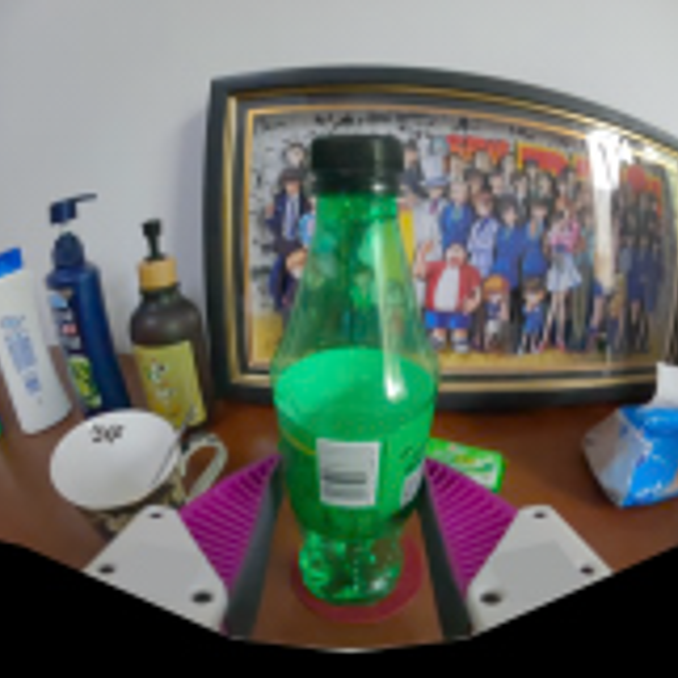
The point at [646, 427] — depth? I need it in centimetres. Number only.

21.2

In this picture, how far from the camera is the point at [557, 280]? I need it in centimetres. Number only.

34.2

camera distance: the point at [616, 136] less than the point at [402, 402]?

no

Where along the depth axis is the point at [637, 355], counting from the camera? I need it in centimetres. Number only.

35.8

Can you see whether the point at [98, 216] or the point at [545, 397] is farther from the camera?

point at [98, 216]

